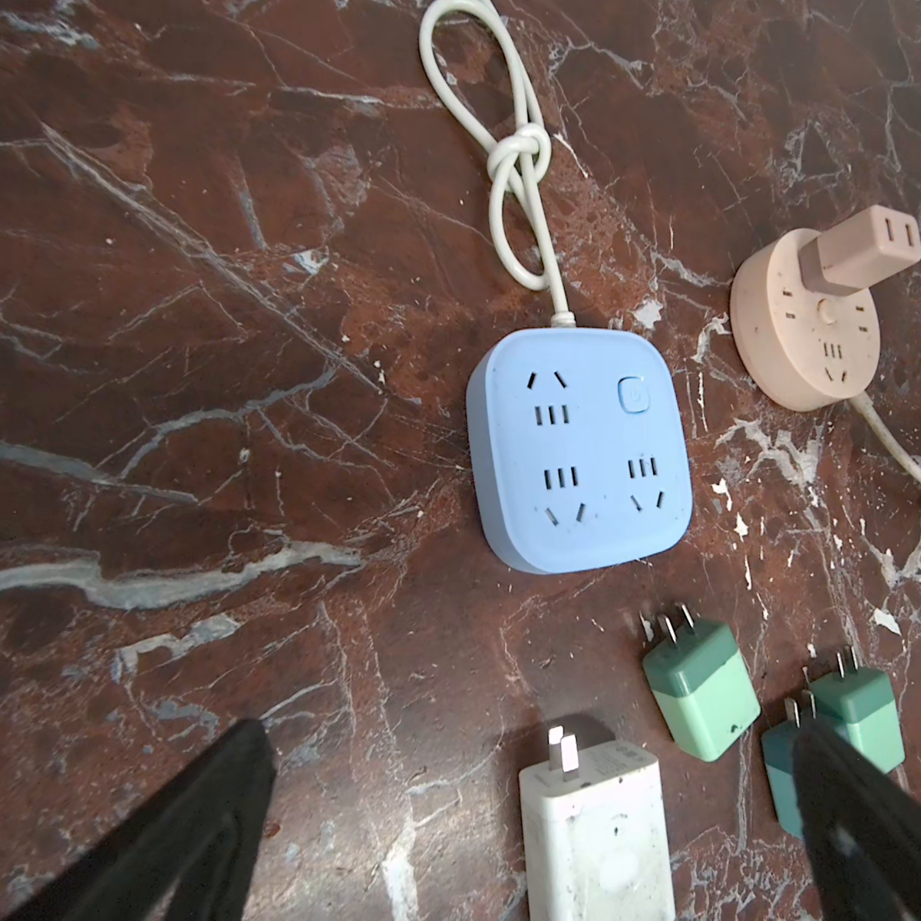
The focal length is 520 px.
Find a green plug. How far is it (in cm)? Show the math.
Pixel: (697, 673)
Edge pixels: (657, 701), (743, 662)
Apparent span = √((743 − 657)² + (701 − 662)²) = 94 px
Actual span ≈ 4.4 cm
Distance = focal length × actual span ÷ apparent span = 520 × 4.4 ÷ 94 = 24.3 cm
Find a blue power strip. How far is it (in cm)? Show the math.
Pixel: (579, 458)
Edge pixels: (560, 329), (596, 567)
Apparent span = √((596 − 560)² + (567 − 329)²) = 241 px
Actual span ≈ 9.7 cm
Distance = focal length × actual span ÷ apparent span = 520 × 9.7 ÷ 241 = 20.9 cm
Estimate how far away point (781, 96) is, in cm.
37.8
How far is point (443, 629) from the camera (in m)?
0.21
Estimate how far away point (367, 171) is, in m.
0.23
